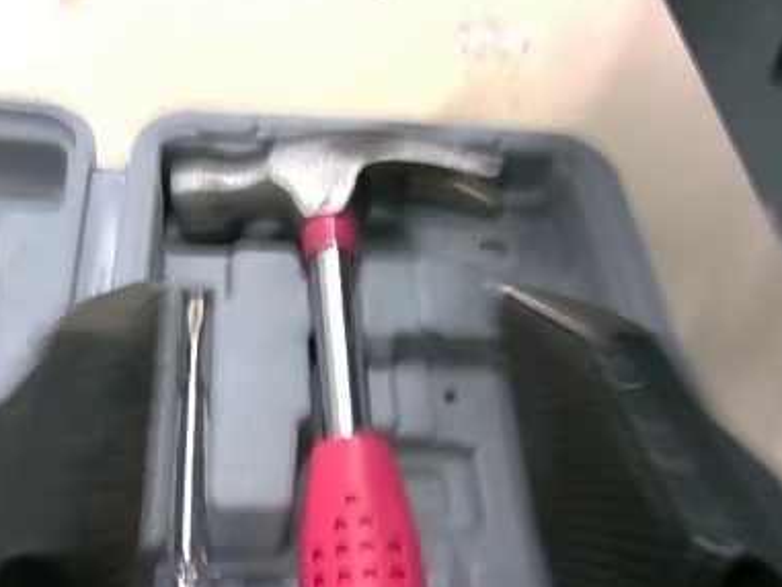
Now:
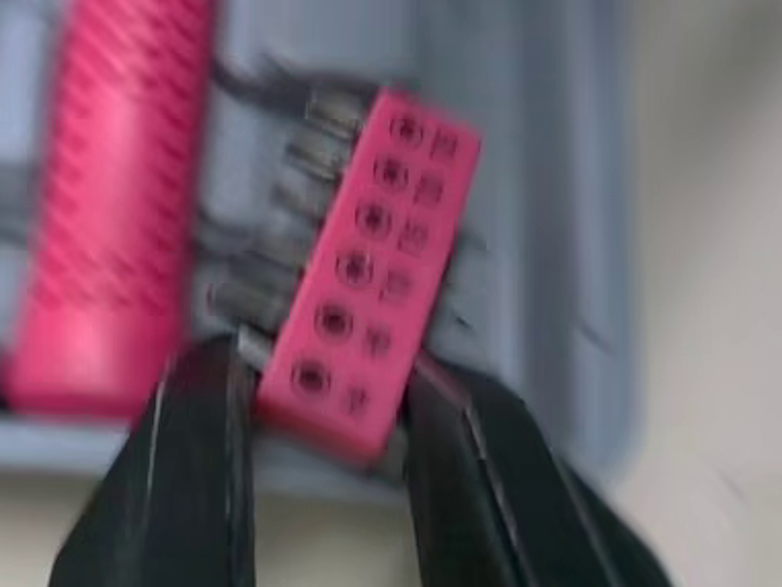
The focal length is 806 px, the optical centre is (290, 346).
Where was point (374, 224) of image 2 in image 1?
out of view
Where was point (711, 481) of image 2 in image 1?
out of view
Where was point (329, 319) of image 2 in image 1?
out of view
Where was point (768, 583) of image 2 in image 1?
out of view
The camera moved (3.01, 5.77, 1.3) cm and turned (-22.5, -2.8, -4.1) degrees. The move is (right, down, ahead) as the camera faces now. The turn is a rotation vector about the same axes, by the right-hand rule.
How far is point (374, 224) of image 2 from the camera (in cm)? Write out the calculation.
Match in image 1: out of view, so can't triangulate
Depth by eye ≈ 10.5 cm
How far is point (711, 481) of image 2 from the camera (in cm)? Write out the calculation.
Match in image 1: out of view, so can't triangulate
Depth by eye ≈ 12.5 cm
